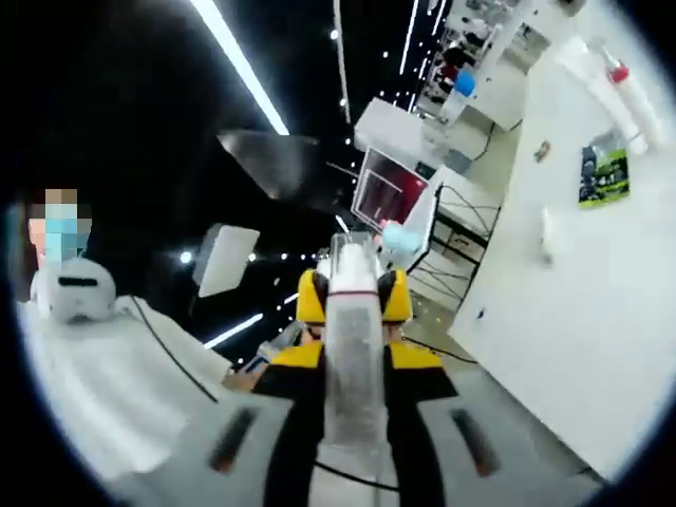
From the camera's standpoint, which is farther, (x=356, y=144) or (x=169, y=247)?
(x=356, y=144)

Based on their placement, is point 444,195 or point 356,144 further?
point 356,144

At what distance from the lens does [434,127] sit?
11.146ft

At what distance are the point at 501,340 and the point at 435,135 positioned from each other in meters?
4.069

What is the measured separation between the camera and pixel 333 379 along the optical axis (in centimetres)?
8.7

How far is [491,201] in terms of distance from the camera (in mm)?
1899

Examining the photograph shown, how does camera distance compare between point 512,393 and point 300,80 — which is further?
point 300,80

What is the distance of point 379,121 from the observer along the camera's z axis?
13.410ft

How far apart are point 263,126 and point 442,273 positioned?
2557 millimetres

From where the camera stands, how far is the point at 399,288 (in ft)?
0.410

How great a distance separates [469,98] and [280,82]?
240.4cm

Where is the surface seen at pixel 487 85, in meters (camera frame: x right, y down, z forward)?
(1.597, -1.934, 1.737)

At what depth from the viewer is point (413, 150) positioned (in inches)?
156.97

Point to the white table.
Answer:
(592, 317)

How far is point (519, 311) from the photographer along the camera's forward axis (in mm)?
289

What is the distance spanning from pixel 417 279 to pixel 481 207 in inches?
38.05

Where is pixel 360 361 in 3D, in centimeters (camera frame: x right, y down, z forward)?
(0.3, 5.2, 9.1)

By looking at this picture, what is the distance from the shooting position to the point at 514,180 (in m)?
0.476
